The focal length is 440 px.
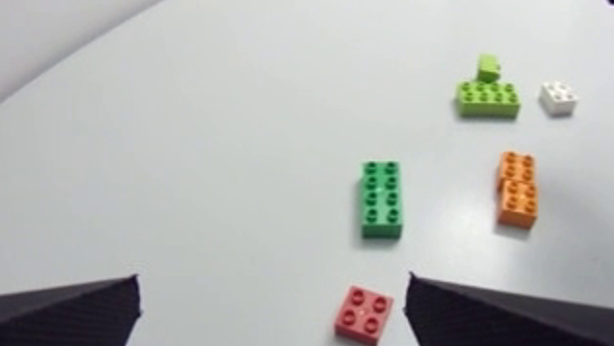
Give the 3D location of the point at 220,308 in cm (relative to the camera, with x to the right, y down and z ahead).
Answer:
(-6.3, 10.0, 31.1)

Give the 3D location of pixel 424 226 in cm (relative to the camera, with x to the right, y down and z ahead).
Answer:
(9.4, 4.2, 34.2)

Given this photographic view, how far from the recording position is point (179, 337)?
296 mm

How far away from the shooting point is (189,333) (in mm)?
298

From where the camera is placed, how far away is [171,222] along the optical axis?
1.201ft

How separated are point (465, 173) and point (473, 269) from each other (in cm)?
9.4

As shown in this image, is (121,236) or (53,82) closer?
(121,236)

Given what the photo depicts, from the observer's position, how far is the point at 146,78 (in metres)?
0.514

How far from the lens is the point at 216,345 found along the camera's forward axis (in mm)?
291

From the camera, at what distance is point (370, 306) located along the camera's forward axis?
28.3 cm

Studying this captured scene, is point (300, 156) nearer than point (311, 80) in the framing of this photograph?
Yes

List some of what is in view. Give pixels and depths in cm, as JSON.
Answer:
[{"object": "green brick", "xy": [381, 197], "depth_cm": 34.2}, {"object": "red brick", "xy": [362, 317], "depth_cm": 27.8}]

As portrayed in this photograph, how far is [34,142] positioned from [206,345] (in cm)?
34.7

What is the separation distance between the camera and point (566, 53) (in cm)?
48.3

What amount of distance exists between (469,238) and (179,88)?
1.157 feet

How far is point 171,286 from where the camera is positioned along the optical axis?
1.065ft

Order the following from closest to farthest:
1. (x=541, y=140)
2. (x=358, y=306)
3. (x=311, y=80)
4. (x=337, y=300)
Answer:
(x=358, y=306), (x=337, y=300), (x=541, y=140), (x=311, y=80)

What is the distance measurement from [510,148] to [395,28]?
0.760 feet
